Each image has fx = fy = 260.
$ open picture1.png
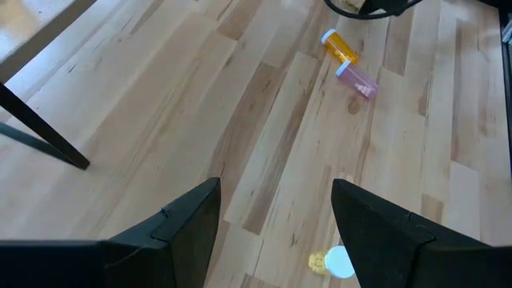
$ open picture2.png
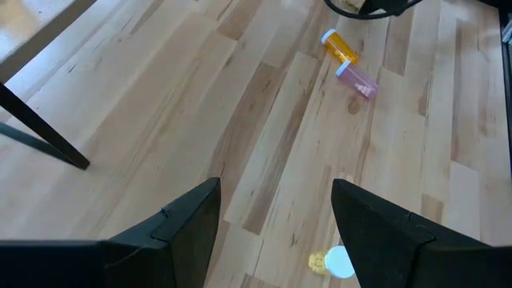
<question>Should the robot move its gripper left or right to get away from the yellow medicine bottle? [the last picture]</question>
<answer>left</answer>
